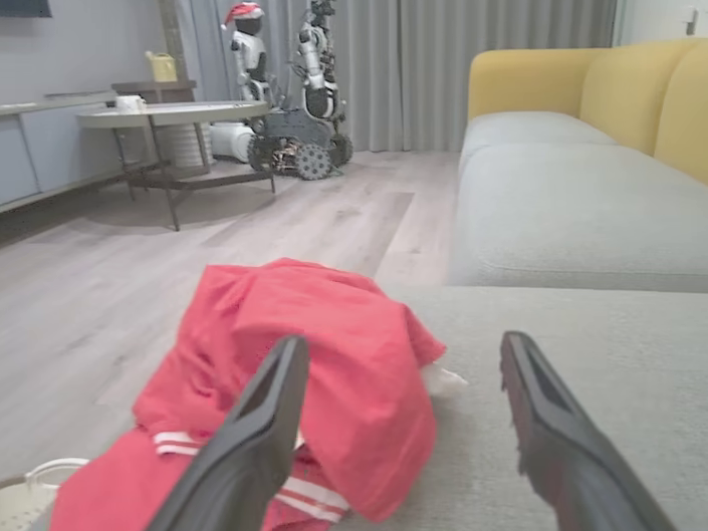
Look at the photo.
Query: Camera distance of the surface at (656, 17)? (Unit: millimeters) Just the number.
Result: 2395
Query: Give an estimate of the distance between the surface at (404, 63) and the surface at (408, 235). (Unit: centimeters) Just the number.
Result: 217.8
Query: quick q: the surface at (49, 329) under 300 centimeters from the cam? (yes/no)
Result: Yes.
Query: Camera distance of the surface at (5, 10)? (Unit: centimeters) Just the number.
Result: 227.4
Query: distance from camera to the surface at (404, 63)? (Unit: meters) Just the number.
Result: 3.616
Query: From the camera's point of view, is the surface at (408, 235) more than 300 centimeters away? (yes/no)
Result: No.
